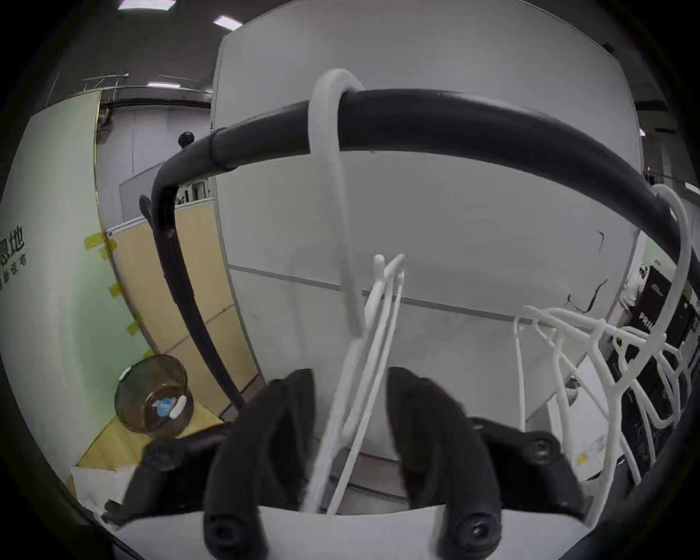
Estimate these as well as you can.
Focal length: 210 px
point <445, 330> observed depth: 0.439 metres
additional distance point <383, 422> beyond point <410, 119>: 0.659 metres
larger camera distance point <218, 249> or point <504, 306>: point <218, 249>
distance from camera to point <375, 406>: 0.670 metres
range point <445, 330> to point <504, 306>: 0.147 metres
